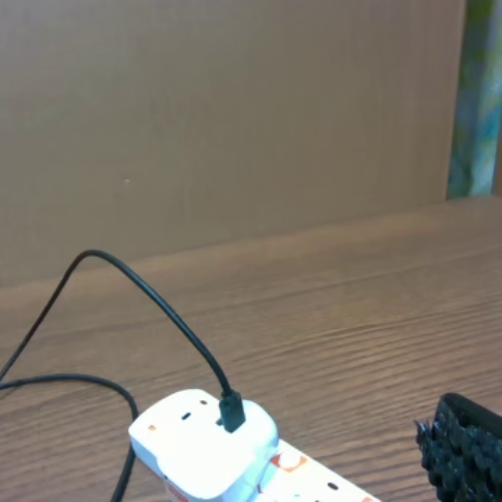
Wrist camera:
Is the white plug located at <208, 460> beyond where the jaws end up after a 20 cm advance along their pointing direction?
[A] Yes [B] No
B

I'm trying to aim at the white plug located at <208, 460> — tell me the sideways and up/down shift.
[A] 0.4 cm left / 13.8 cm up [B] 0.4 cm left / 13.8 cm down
B

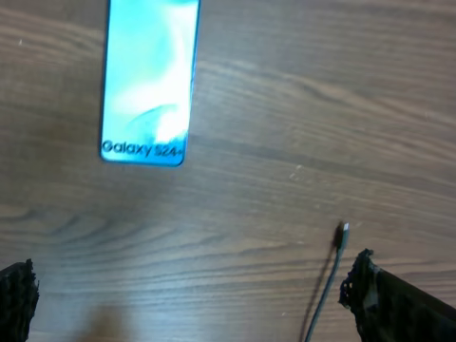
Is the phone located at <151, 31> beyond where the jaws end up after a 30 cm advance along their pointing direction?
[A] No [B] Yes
A

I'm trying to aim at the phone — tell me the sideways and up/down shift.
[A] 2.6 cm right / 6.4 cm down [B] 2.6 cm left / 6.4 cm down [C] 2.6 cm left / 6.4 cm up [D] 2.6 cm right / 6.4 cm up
C

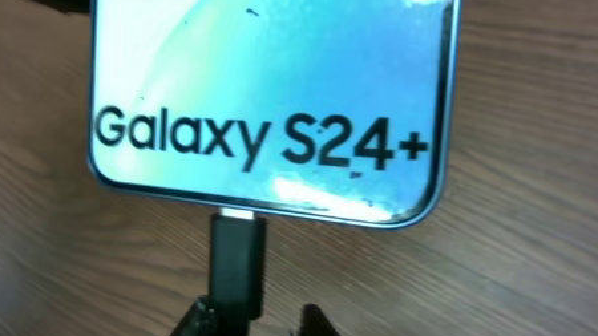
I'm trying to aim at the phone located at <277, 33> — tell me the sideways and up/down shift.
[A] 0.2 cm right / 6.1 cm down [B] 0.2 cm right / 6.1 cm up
B

